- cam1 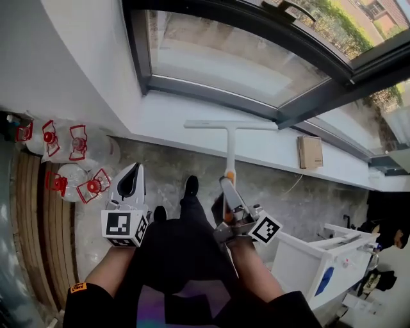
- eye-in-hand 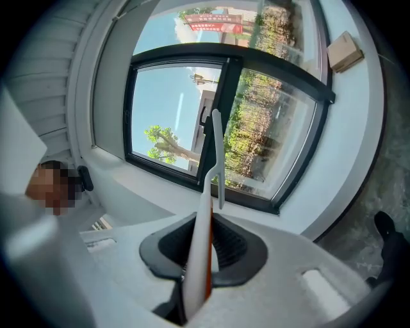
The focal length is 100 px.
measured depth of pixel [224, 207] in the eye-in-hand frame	60.2cm
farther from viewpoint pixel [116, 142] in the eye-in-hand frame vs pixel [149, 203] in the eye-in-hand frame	pixel [116, 142] in the eye-in-hand frame
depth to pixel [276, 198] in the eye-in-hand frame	64.2cm
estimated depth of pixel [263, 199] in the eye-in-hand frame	70.1cm
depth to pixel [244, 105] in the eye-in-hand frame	50.2cm
